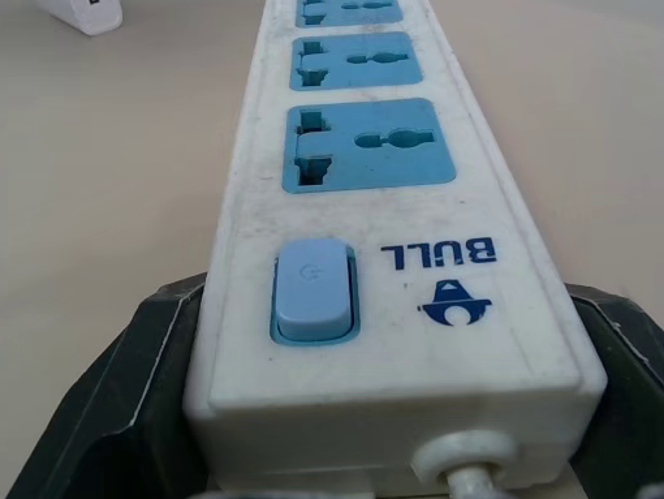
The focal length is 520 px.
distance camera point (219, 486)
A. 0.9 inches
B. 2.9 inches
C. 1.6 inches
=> B
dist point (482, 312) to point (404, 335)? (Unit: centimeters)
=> 1.2 centimeters
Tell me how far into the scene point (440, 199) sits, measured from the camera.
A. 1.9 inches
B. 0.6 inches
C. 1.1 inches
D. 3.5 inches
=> D
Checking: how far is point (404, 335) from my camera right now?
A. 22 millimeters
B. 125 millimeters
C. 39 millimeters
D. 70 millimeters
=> D
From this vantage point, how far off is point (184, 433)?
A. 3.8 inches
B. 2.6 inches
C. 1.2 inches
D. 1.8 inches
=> B
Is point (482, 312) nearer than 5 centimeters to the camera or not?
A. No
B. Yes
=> A
